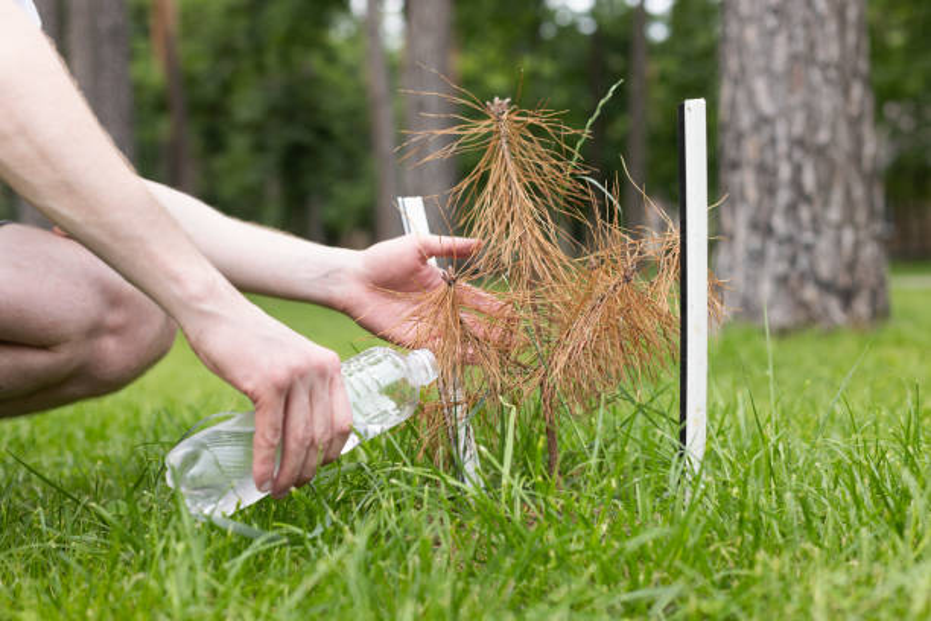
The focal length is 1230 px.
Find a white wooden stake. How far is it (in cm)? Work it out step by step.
Pixel: (694, 279)
Opposite edges: (694, 99), (694, 474)
Size in pixels = 474 - 99 = 375 px
Actual size ≈ 28.3 cm
Distance = focal length × actual size / size in pixels = 1230 × 28.3 / 375 = 92.8 cm
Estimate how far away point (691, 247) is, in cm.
93.0
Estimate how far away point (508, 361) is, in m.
1.037
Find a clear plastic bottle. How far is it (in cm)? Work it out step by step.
Pixel: (231, 439)
Opposite edges: (174, 487), (435, 363)
Size in pixels = √((435 - 174)² + (487 - 363)²) = 289 px
Actual size ≈ 24.4 cm
Distance = focal length × actual size / size in pixels = 1230 × 24.4 / 289 = 103.8 cm
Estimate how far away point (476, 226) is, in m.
1.028
